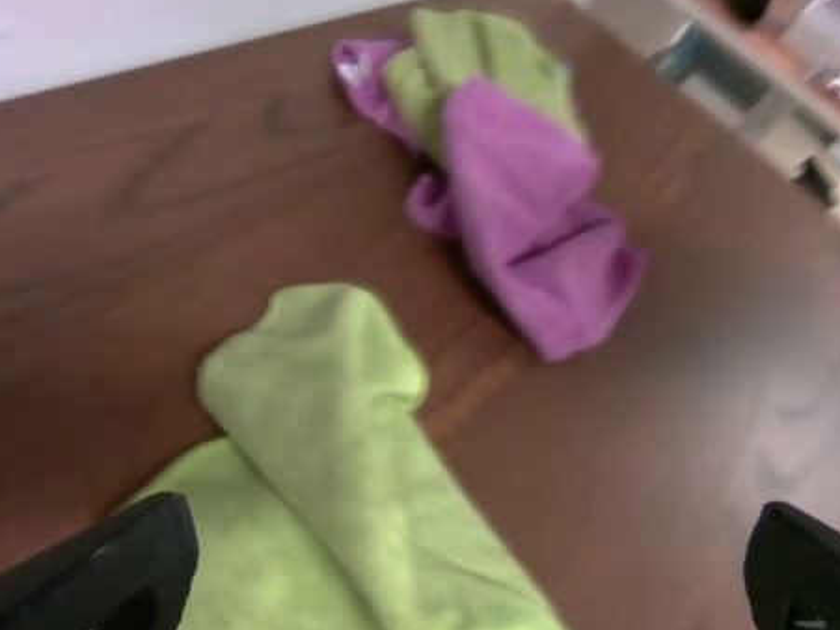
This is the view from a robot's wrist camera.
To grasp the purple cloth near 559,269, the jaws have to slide right.
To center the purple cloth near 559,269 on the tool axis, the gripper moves 6.4 cm right and 8.4 cm down.
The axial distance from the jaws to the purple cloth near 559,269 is 32.2 cm.
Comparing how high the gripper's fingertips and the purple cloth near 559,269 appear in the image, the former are lower.
